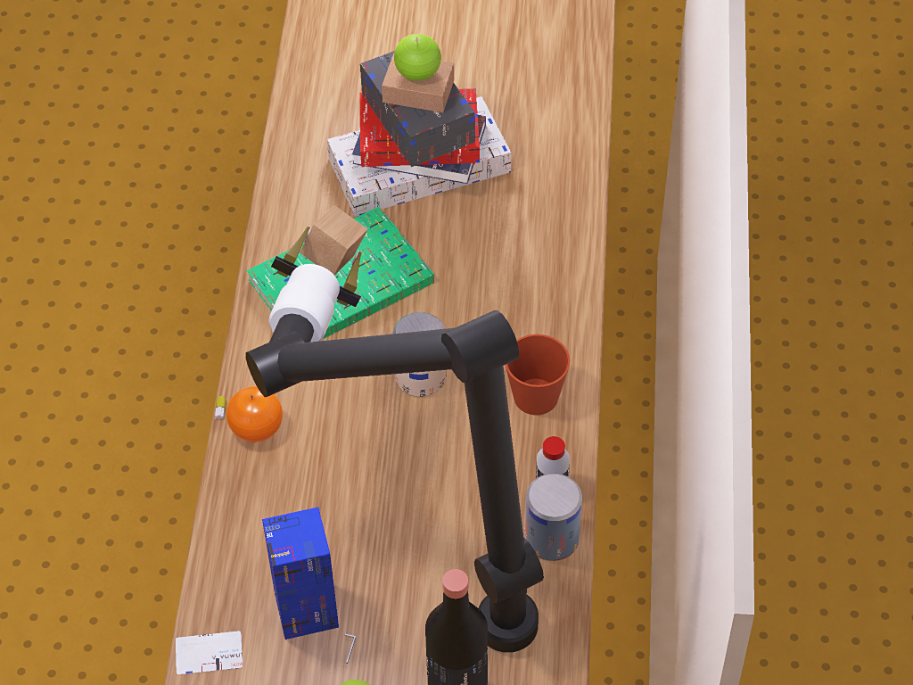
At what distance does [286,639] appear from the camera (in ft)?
8.57

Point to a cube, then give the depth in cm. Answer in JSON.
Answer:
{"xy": [333, 240], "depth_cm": 259.7}

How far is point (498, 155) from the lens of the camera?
3057mm

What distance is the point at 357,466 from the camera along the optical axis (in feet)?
9.10

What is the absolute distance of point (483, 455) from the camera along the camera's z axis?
2.33 m

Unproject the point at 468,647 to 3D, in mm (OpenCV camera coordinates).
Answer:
(14, 365, 2385)

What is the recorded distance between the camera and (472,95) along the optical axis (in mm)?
3056

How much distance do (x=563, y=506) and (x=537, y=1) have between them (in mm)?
1067

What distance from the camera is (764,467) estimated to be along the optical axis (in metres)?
3.77

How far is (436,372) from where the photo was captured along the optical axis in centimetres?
280.5

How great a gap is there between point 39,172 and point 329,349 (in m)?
2.05

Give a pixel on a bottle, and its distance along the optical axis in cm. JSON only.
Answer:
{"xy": [456, 637], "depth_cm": 237.4}

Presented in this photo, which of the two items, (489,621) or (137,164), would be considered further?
(137,164)

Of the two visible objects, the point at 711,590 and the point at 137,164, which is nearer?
the point at 711,590

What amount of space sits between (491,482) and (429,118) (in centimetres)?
76.9

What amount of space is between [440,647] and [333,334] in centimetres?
66.6

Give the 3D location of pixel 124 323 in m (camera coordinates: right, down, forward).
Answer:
(-0.668, -0.039, 3.997)

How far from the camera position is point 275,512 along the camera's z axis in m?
2.73
